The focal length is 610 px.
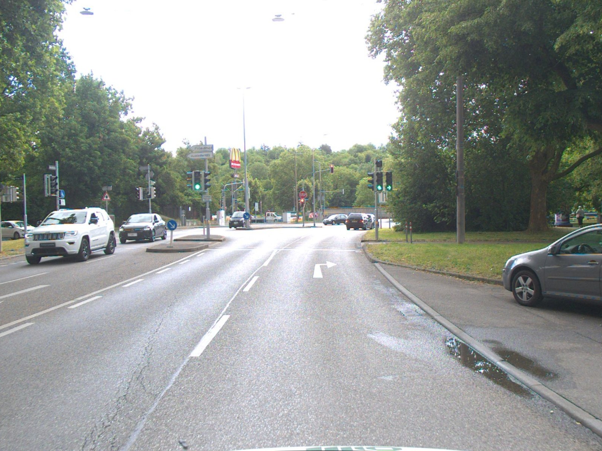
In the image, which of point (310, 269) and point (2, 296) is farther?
point (310, 269)

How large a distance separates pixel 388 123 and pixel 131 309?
3057 cm

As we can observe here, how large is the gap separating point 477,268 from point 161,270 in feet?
29.0

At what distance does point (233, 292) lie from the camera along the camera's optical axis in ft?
41.0

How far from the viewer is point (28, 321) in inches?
366

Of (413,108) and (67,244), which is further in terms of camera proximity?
(413,108)

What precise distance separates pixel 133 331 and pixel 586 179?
170 feet

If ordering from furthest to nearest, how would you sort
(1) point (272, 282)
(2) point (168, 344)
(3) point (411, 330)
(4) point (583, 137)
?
(4) point (583, 137) > (1) point (272, 282) > (3) point (411, 330) > (2) point (168, 344)

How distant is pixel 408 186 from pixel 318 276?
26.2m

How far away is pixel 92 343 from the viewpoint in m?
7.60

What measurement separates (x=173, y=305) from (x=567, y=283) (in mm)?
6690

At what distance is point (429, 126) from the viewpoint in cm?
2951

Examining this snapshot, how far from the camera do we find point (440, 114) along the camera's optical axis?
3028 cm

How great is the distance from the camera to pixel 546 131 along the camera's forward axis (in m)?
17.6

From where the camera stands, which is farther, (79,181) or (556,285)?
(79,181)

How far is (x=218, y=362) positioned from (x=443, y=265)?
10.3 m

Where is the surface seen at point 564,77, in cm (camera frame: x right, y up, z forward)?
(777, 416, 1765)

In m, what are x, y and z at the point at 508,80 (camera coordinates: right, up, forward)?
(6.81, 4.55, 19.73)

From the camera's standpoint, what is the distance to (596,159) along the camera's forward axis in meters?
47.5

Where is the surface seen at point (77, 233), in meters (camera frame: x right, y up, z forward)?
(-7.64, -0.25, 21.08)

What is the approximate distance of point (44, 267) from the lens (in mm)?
19498

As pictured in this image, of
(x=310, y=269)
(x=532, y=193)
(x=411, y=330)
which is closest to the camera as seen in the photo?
(x=411, y=330)

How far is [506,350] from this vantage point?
710cm
